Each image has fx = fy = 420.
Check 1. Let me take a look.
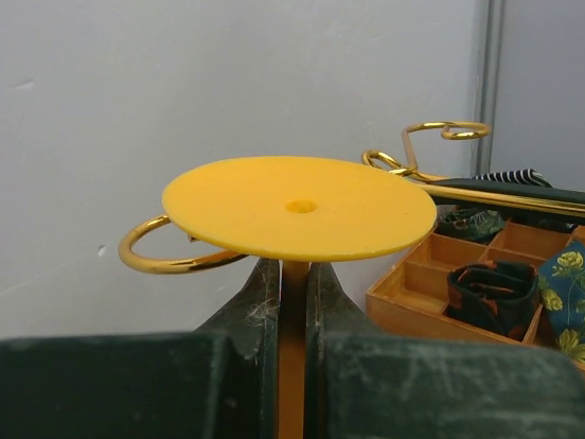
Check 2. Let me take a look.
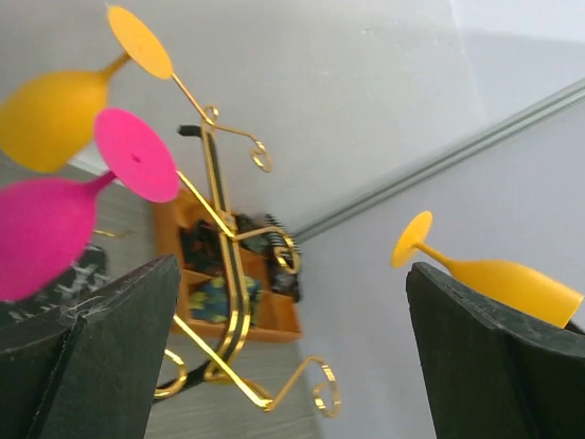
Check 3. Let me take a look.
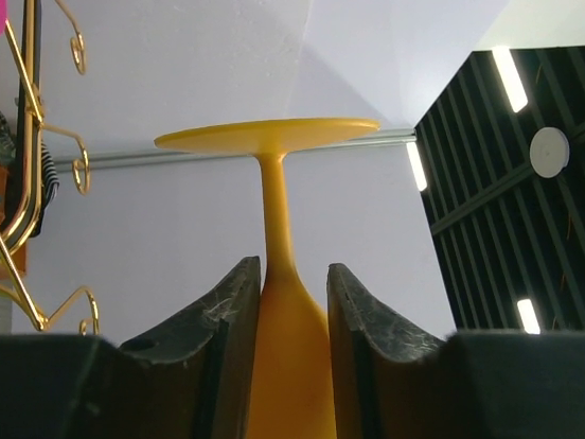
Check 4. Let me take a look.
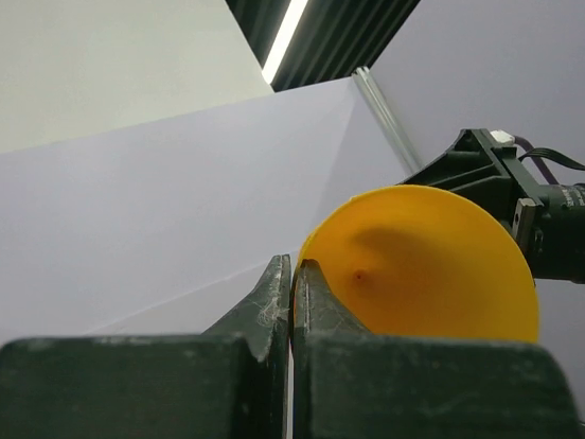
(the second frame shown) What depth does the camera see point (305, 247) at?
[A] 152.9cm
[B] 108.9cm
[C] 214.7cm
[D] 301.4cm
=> [B]
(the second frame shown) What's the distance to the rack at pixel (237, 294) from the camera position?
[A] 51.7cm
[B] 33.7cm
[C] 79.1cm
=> [B]
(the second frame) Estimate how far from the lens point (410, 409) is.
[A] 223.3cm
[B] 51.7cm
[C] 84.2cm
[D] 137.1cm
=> [C]
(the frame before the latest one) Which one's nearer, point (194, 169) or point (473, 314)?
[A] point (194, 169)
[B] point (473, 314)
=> [A]
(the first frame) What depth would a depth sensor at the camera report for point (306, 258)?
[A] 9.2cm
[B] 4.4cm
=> [A]
